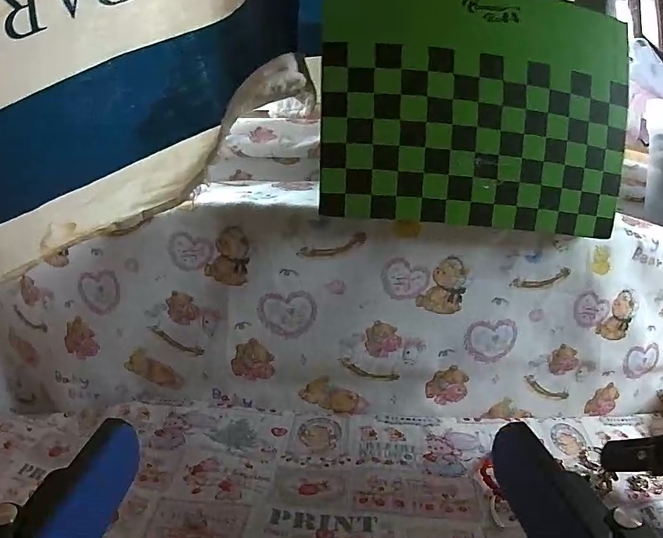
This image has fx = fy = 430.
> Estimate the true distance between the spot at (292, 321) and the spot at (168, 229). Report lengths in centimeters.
Roughly 9.8 centimeters.
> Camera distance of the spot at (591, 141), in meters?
Roughly 0.201 meters.
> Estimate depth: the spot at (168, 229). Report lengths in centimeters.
Roughly 25.5 centimeters.
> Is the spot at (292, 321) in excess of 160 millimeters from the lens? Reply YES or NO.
YES.
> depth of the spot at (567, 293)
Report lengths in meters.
Roughly 0.252 meters.
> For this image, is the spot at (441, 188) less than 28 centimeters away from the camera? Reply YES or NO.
YES.
